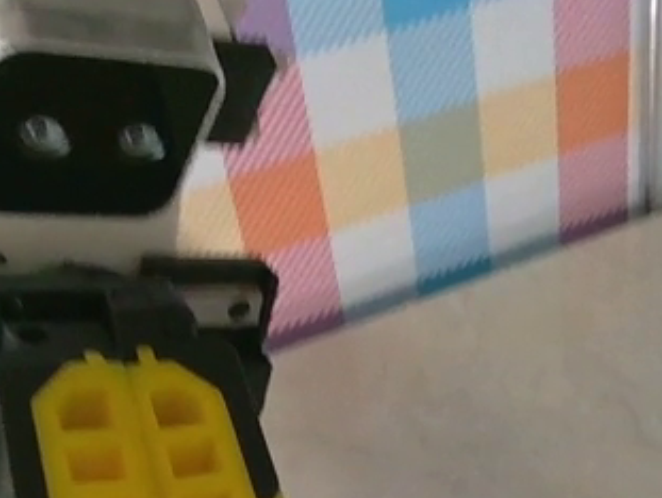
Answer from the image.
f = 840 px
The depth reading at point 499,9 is 83 cm.
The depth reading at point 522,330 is 77 cm.
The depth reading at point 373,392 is 72 cm.
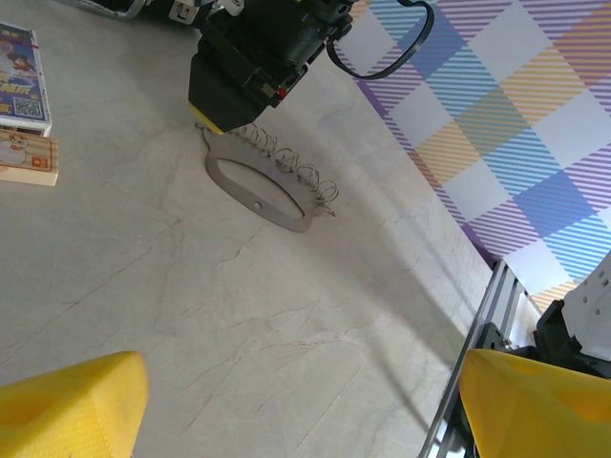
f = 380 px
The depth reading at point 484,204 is 69 cm.
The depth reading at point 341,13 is 23 cm.
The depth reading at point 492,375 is 8 cm.
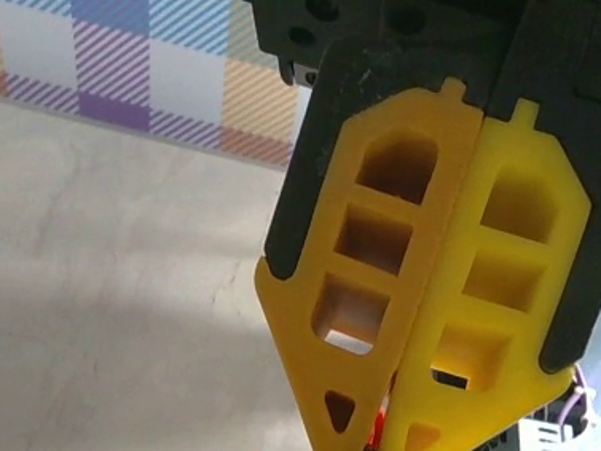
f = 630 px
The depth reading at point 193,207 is 64 cm.
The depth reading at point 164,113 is 80 cm.
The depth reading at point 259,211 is 66 cm.
